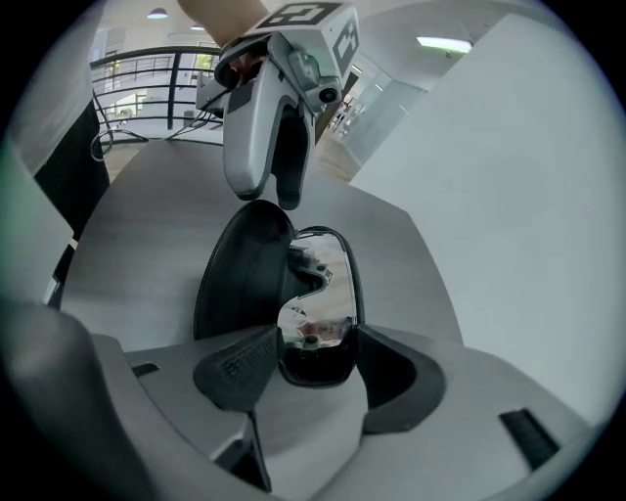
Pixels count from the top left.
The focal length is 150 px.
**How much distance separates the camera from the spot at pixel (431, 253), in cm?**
About 44.3 cm.

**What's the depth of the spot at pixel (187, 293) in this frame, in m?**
About 0.099 m.

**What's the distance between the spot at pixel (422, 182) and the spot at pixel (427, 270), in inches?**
About 14.2 in.

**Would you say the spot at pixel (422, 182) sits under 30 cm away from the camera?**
No.

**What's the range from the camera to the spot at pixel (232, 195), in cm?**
About 17.1 cm.

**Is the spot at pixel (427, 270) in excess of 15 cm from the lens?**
Yes.

